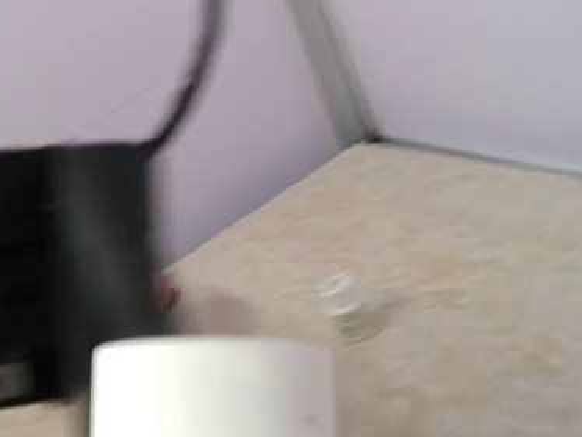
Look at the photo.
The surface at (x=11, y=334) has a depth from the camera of 18 centimeters.
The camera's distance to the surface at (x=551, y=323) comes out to 57 centimeters.
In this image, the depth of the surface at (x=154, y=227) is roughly 15 centimeters.
